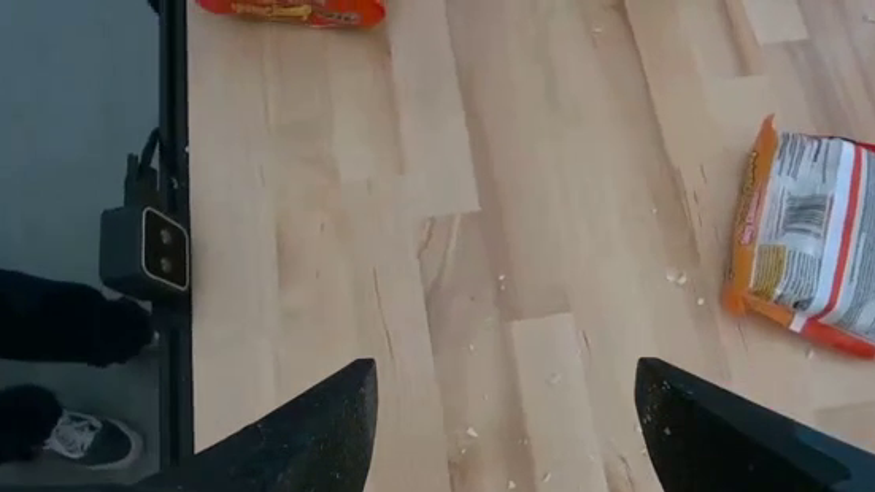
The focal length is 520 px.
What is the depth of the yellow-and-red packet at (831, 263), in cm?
33.5
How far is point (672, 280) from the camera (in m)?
0.343
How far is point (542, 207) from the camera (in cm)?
35.6
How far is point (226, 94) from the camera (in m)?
0.376
